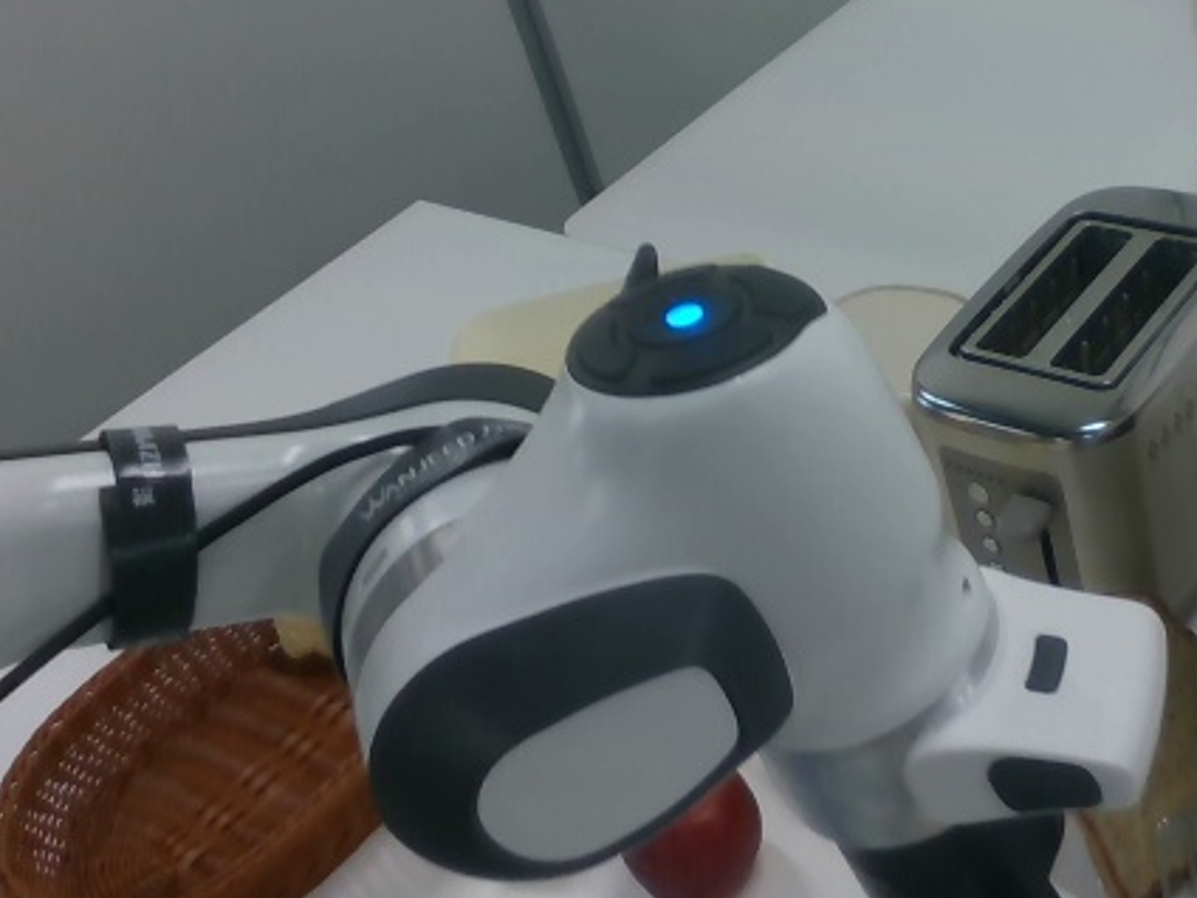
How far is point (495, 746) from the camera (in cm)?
43.4
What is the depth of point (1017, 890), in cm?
55.1
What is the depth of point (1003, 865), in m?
0.544
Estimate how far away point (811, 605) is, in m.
0.464
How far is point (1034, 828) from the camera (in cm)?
55.1
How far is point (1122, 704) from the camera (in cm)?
50.1
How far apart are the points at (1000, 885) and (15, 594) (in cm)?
30.9
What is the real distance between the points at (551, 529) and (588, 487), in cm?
1.5
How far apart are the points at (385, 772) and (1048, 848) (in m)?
0.224
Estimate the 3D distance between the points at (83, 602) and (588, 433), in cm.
17.5
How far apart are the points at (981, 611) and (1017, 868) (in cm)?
9.7
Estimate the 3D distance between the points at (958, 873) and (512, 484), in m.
0.198
